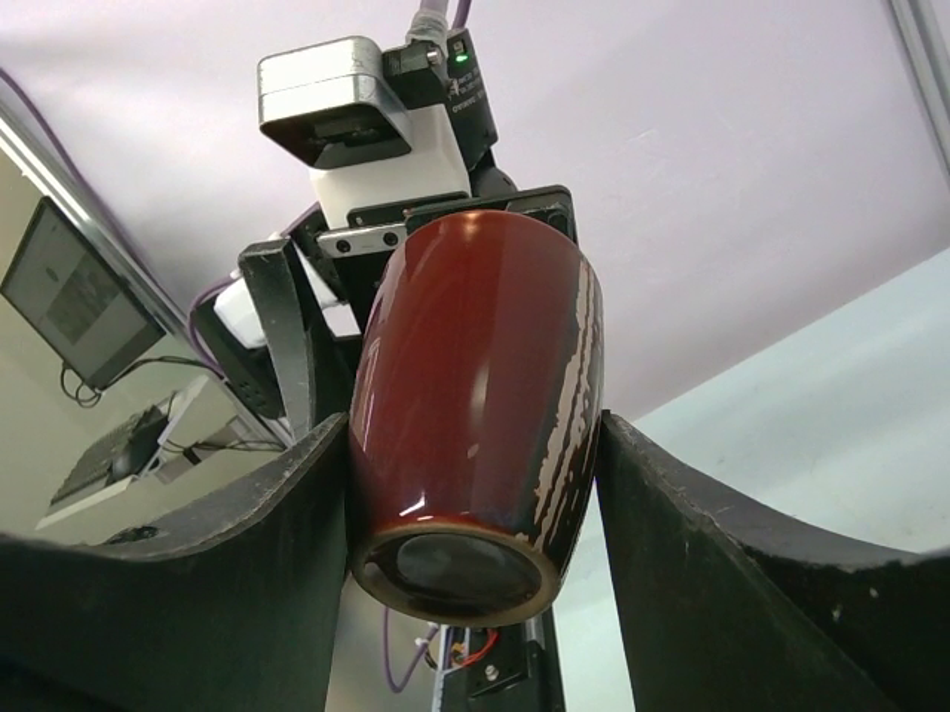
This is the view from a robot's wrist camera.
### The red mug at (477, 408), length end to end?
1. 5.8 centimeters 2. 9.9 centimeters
2.

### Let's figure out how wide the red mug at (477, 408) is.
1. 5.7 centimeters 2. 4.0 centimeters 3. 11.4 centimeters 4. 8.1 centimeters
1.

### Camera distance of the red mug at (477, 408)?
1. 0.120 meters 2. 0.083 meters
1.

